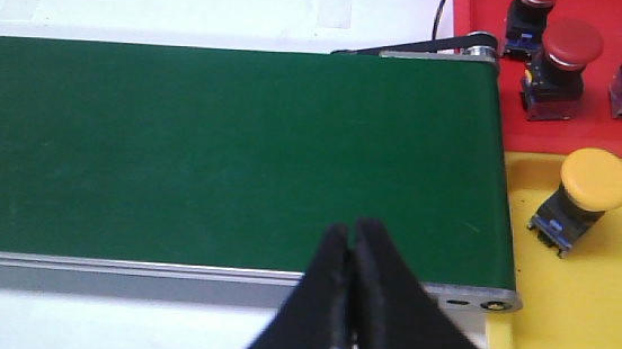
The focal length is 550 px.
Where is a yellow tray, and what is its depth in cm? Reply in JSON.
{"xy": [585, 338], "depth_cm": 33.3}
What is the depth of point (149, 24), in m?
0.48
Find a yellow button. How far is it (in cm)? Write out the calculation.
Location: (595, 178)
Endpoints: (596, 149), (596, 211)
Size in pixels = 211 - 149 = 62 px
Physical size ≈ 3.6 cm
Depth = focal length · physical size / size in pixels = 550 · 3.6 / 62 = 31.9 cm
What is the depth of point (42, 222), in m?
0.31
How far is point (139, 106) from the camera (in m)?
0.35
